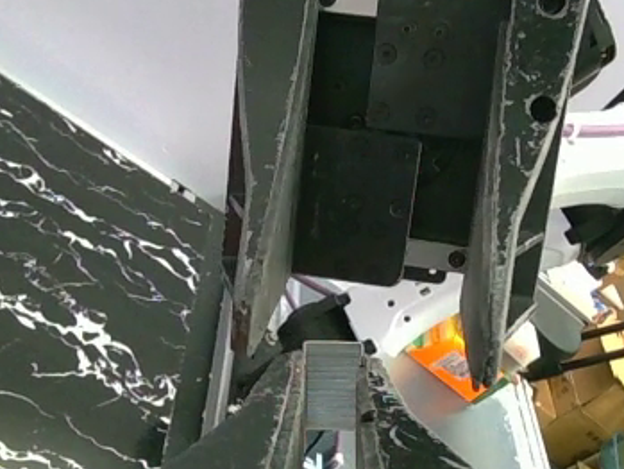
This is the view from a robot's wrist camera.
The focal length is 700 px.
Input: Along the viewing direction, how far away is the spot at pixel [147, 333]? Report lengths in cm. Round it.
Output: approx. 64 centimetres
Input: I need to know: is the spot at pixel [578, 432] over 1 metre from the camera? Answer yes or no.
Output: yes
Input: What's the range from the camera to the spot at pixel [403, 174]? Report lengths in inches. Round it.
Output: approx. 9 inches
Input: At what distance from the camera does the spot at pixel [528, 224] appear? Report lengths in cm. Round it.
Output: approx. 20 centimetres
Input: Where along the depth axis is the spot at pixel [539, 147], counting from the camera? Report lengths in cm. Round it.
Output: approx. 18 centimetres
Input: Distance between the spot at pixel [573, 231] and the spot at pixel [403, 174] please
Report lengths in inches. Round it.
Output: approx. 14 inches
